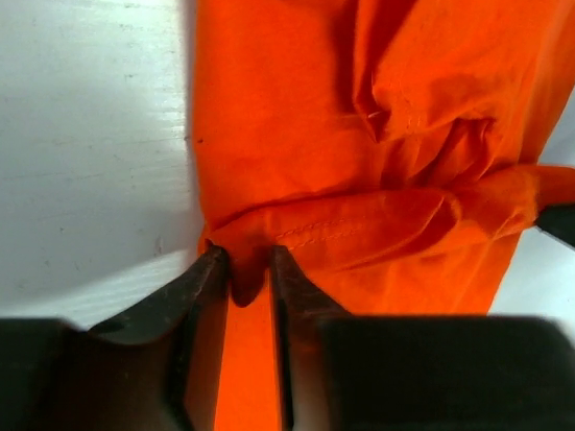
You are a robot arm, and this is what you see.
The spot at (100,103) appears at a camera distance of 0.11 m.
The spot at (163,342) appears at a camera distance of 0.07 m.
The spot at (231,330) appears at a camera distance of 0.17 m.
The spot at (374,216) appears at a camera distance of 0.17 m.
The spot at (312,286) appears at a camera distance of 0.10 m.
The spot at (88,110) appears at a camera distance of 0.11 m.
